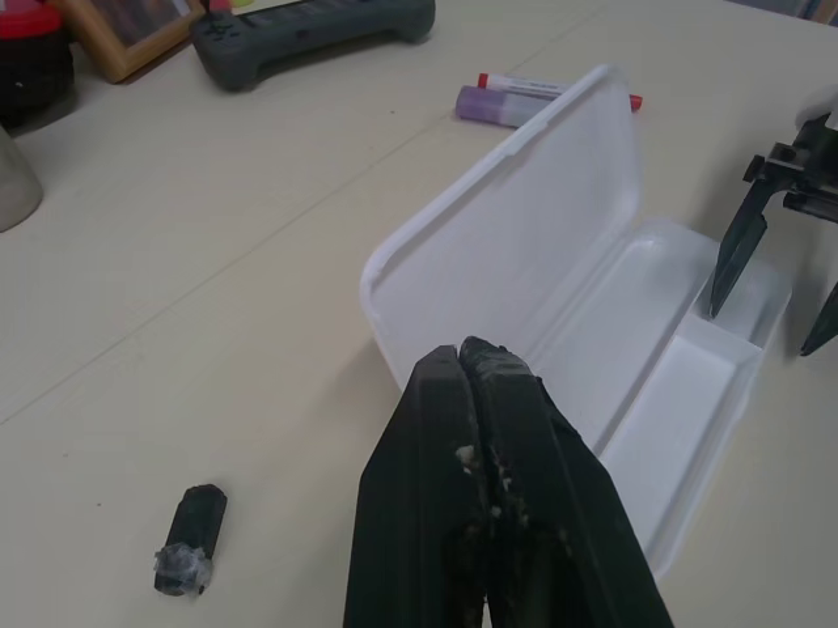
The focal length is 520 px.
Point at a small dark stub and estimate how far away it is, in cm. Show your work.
Position in the image: (190, 537)
Endpoints: (177, 595), (199, 485)
Apparent size = √((199 − 177)² + (595 − 485)²) = 112 px
Real size ≈ 3.9 cm
Depth = focal length × real size ÷ apparent size = 520 × 3.9 ÷ 112 = 18.1 cm
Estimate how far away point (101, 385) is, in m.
0.250
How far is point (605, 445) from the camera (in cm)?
22.5
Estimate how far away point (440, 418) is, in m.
0.068
